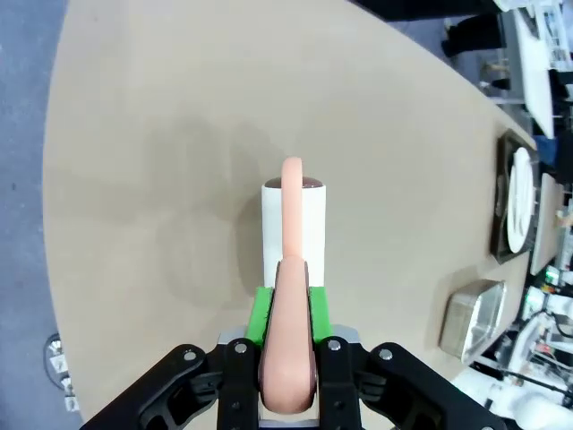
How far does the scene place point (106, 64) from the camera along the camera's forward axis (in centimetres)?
17.5

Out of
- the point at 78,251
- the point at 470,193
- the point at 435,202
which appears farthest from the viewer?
the point at 470,193

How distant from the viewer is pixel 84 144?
0.178 metres

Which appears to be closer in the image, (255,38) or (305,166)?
(255,38)

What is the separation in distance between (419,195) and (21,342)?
1154 millimetres

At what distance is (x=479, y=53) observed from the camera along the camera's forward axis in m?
2.351

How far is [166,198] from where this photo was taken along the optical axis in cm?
21.5

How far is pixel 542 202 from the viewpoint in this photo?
55.21 inches

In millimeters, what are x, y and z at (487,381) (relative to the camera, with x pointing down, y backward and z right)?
(511, -803, 642)

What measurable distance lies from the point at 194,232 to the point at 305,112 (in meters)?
0.139

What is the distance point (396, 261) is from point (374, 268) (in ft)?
0.136

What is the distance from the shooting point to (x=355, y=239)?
1.085 ft

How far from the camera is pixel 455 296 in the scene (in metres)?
0.479

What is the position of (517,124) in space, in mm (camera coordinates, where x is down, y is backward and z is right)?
(-242, -656, 589)

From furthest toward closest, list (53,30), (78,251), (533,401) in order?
1. (53,30)
2. (533,401)
3. (78,251)

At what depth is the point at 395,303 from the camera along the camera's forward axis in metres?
0.393

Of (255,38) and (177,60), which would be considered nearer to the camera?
(177,60)

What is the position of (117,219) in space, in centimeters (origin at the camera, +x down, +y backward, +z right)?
(0.0, -19.8, -11.2)

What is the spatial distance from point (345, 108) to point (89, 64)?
8.92 inches

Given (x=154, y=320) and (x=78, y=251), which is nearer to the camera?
(x=78, y=251)

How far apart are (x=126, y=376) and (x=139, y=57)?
0.234 metres

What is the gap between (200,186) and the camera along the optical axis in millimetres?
229

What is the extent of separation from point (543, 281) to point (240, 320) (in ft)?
7.758
